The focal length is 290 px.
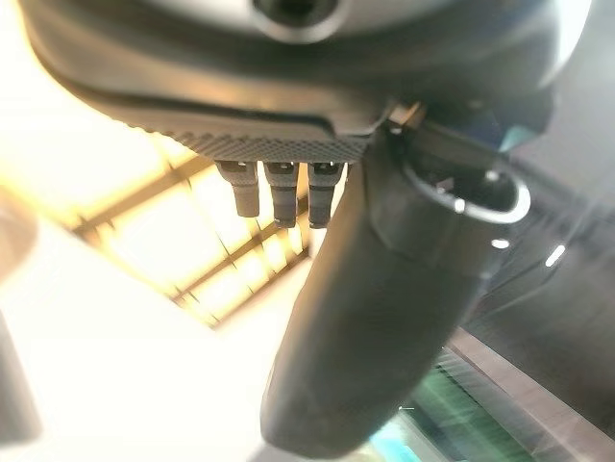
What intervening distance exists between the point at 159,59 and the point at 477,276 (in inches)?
2.86

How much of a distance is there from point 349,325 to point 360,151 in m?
0.044

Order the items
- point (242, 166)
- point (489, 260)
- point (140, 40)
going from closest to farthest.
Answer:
1. point (140, 40)
2. point (489, 260)
3. point (242, 166)

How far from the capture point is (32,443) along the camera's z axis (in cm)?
22.4

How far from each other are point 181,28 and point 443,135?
1.87 inches

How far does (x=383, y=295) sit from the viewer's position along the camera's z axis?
70mm

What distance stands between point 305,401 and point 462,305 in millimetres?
62

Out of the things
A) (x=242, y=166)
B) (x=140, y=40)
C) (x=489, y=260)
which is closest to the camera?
(x=140, y=40)

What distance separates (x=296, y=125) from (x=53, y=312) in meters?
0.442

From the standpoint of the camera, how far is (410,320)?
7.3 centimetres

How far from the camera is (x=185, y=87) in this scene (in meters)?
0.051

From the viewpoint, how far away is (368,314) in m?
0.074

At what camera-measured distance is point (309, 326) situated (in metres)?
0.086

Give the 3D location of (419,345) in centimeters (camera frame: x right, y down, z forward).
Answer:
(2.6, 2.7, 7.7)

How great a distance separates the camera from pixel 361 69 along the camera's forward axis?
46 millimetres

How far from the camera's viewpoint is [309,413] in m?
0.100

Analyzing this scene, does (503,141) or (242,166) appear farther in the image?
(242,166)

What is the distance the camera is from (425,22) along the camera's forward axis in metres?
0.041

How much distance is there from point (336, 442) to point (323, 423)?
0.010m

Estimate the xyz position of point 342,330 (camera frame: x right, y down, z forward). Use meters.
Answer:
(0.006, 0.024, 0.079)

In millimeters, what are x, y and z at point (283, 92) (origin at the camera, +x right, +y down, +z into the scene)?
(-6, -26, 50)
